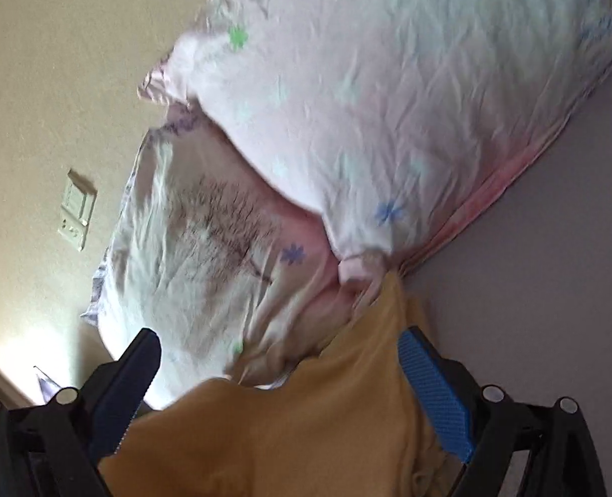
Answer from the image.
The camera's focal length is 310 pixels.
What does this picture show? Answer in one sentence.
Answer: A two-jawed gripper is reaching over a tan cloth beside patterned pillows on a grey surface, with a beige wall behind.
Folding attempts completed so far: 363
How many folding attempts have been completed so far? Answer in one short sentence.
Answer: So far, 363 folding attempts have been completed.
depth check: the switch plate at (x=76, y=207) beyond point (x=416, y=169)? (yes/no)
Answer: yes
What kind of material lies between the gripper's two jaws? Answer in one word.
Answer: Fabric
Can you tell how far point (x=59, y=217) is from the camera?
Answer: Around 47.8 centimetres.
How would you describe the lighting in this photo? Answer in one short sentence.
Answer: The lighting is fairly dim and uneven, with a brighter patch on the wall at the lower left.
